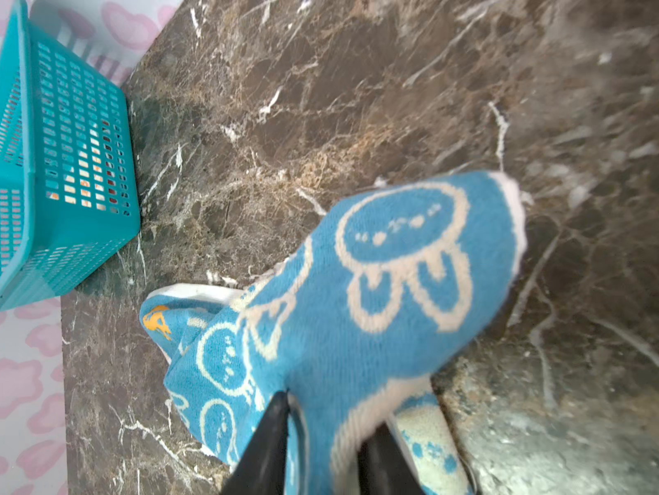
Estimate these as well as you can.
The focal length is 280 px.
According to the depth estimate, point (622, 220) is 11.5 centimetres from the camera.
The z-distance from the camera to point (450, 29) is 15.1 centimetres.
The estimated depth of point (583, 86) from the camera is 12.2 centimetres.
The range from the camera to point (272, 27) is 22.2 centimetres.
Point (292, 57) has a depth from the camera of 20.9 centimetres.
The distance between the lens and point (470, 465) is 14.0 centimetres.
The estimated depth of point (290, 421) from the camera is 8.1 centimetres.
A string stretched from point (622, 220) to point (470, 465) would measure 12.4 centimetres.
